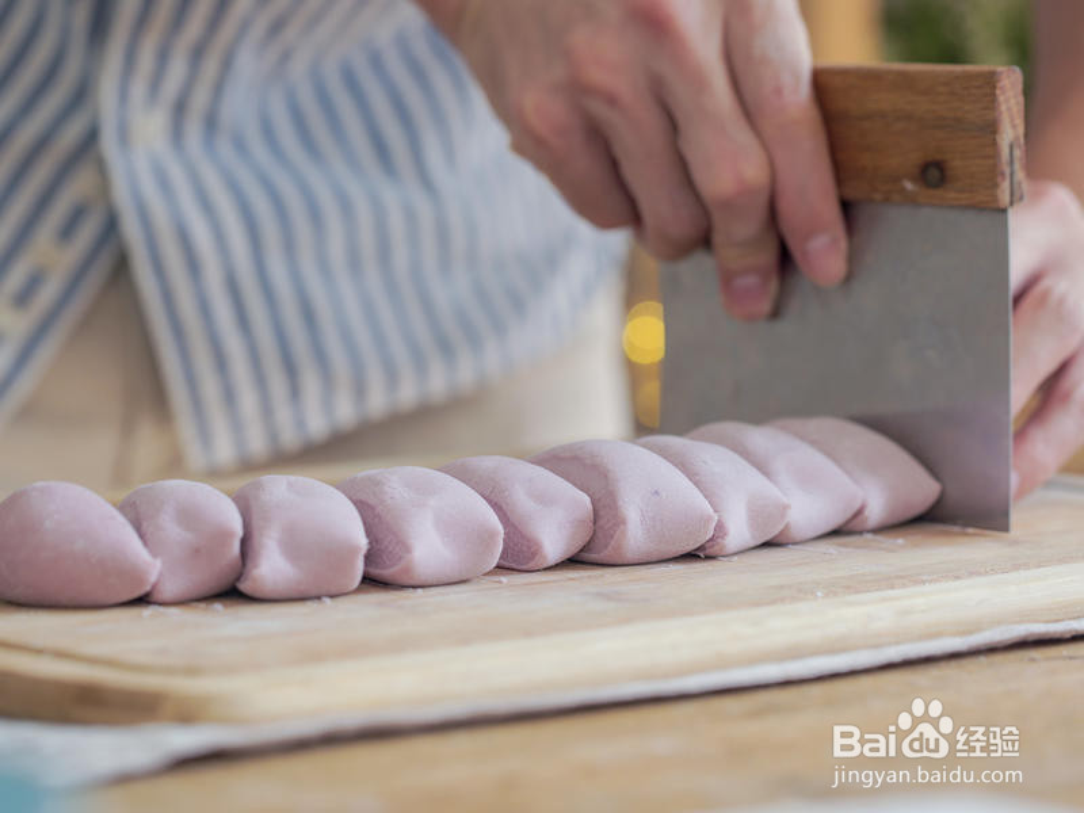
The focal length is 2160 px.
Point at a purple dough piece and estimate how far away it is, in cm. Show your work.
Position in the image: (632, 502)
Edge pixels: (550, 449), (699, 545)
Span in pixels = √((699 - 550)² + (545 - 449)²) = 177 px
Real span ≈ 4.2 cm
Depth = focal length × real span / span in pixels = 2160 × 4.2 / 177 = 51.3 cm
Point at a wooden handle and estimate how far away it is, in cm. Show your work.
Position in the image: (924, 133)
Edge pixels: (824, 117), (1022, 147)
Span in pixels = √((1022 - 824)² + (147 - 117)²) = 200 px
Real span ≈ 5.2 cm
Depth = focal length × real span / span in pixels = 2160 × 5.2 / 200 = 56.2 cm
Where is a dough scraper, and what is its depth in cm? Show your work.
Position in the image: (892, 289)
Edge pixels: (839, 415), (969, 69)
Span in pixels = √((969 - 839)² + (415 - 69)²) = 370 px
Real span ≈ 9.7 cm
Depth = focal length × real span / span in pixels = 2160 × 9.7 / 370 = 56.6 cm
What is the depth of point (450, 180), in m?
0.743
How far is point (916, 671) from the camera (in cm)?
45.9
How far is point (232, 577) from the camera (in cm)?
47.4
